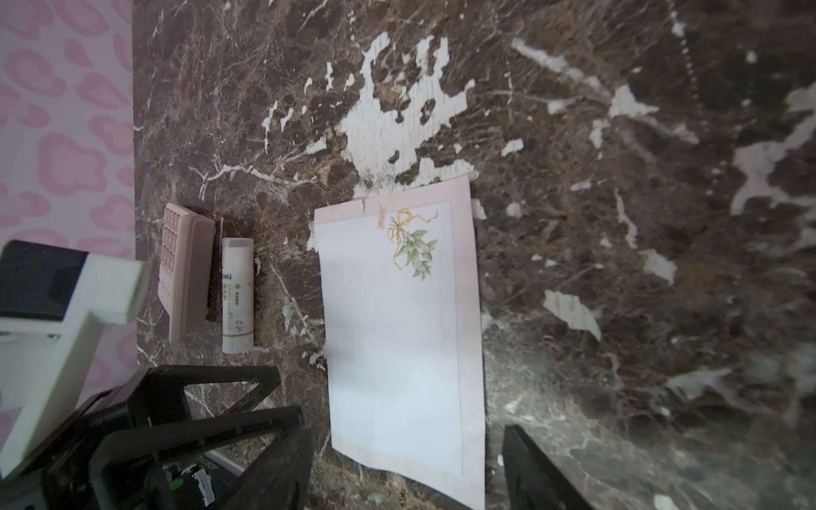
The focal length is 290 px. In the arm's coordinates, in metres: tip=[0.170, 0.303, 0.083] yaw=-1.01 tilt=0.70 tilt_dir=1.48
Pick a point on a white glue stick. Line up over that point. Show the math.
White glue stick: at (237, 294)
Spot straight below the gripper: (479, 345)
Error right in the picture ≈ -0.215 m
Error up in the picture ≈ 0.007 m
Picture right, in the arm's axes = (cos(yaw), sin(yaw)) = (cos(-1.01), sin(-1.01)) = (0.532, -0.847)
Picture up, in the arm's axes = (-sin(yaw), cos(yaw)) = (0.847, 0.532)
Move = error right × picture right + error up × picture up = -0.215 × (0.532, -0.847) + 0.007 × (0.847, 0.532) = (-0.108, 0.186) m
Target = tip + move = (0.170, 0.303) + (-0.108, 0.186) = (0.062, 0.489) m
Distance to move = √((-0.108)² + 0.186²) = 0.215 m
Lined up to begin with (within 0.02 m)? 0.215 ≥ 0.02, so no
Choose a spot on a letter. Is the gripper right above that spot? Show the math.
Letter: at (398, 336)
Spot straight below the gripper: (479, 345)
Error right in the picture ≈ -0.054 m
Error up in the picture ≈ -0.005 m, ignoring height (the point only appears above the landing spot because of the viewpoint)
Picture right, in the arm's axes = (cos(yaw), sin(yaw)) = (cos(-1.01), sin(-1.01)) = (0.532, -0.847)
Picture up, in the arm's axes = (-sin(yaw), cos(yaw)) = (0.847, 0.532)
Move = error right × picture right + error up × picture up = -0.054 × (0.532, -0.847) + (-0.005) × (0.847, 0.532) = (-0.033, 0.043) m
Target = tip + move = (0.170, 0.303) + (-0.033, 0.043) = (0.137, 0.346) m
Distance to move = √((-0.033)² + 0.043²) = 0.054 m
Lined up (within 0.02 m)? 0.054 ≥ 0.02, so no
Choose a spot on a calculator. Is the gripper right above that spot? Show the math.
Calculator: at (185, 273)
Spot straight below the gripper: (479, 345)
Error right in the picture ≈ -0.272 m
Error up in the picture ≈ 0.024 m
Picture right, in the arm's axes = (cos(yaw), sin(yaw)) = (cos(-1.01), sin(-1.01)) = (0.532, -0.847)
Picture up, in the arm's axes = (-sin(yaw), cos(yaw)) = (0.847, 0.532)
Move = error right × picture right + error up × picture up = -0.272 × (0.532, -0.847) + 0.024 × (0.847, 0.532) = (-0.124, 0.243) m
Target = tip + move = (0.170, 0.303) + (-0.124, 0.243) = (0.046, 0.546) m
Distance to move = √((-0.124)² + 0.243²) = 0.273 m
Lined up (within 0.02 m)? 0.273 ≥ 0.02, so no
